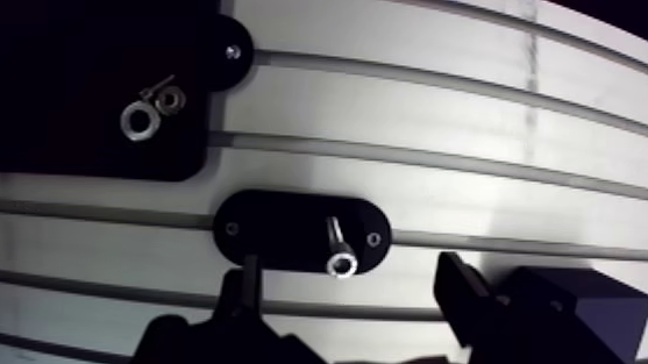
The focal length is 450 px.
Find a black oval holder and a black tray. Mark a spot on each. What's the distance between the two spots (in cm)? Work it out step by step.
Black oval holder: at (277, 228), depth ≈ 25.2 cm
Black tray: at (38, 81), depth ≈ 24.1 cm
Difference across the image ≈ 17.4 cm
Depth difference = 25.2 − 24.1 = 1.1 cm
Straight-line distance = √(difference across the image² + depth difference²) = √(17.4² + 1.1²) = 17.4 cm
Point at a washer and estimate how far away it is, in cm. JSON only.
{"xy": [140, 119], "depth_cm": 24.7}
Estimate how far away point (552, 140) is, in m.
0.256
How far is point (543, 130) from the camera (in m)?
0.255
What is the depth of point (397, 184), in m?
0.262
